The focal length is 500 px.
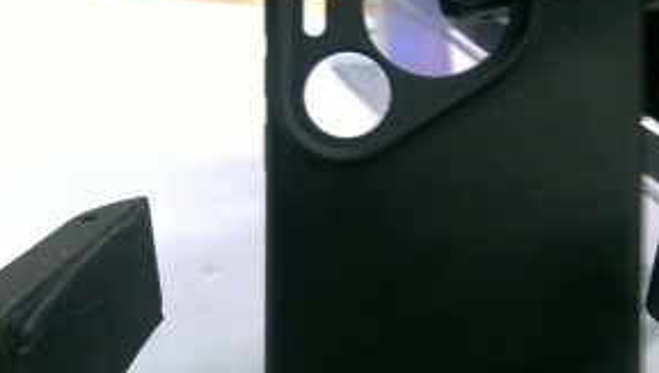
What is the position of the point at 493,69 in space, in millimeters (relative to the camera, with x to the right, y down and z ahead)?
(32, -23, 98)

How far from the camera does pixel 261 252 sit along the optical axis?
21.4 cm

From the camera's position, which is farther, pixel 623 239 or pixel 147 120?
pixel 147 120

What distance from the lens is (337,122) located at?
12.58 inches

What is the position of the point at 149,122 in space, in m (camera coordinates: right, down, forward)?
(-0.091, -0.032, 0.258)

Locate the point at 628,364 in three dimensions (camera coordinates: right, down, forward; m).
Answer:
(0.063, 0.037, 0.099)

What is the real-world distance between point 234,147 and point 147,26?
0.130 m

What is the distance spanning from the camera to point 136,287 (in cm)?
8.6

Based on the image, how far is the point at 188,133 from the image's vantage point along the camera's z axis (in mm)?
262

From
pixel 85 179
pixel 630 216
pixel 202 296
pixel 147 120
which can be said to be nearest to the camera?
pixel 630 216

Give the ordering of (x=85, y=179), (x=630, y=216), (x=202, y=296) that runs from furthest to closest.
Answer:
1. (x=85, y=179)
2. (x=202, y=296)
3. (x=630, y=216)

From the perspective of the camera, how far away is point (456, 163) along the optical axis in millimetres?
100

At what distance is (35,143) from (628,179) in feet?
0.742

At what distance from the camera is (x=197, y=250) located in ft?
0.668

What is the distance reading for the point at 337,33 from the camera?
10.4cm

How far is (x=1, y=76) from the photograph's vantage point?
248 mm

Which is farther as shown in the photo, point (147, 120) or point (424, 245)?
point (147, 120)

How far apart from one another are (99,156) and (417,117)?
0.176 metres

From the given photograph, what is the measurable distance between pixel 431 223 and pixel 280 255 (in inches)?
1.24

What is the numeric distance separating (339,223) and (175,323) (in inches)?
4.02

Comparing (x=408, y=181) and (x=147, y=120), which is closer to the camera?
(x=408, y=181)

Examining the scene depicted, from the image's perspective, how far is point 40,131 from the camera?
0.228 m

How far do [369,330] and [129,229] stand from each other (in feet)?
0.166
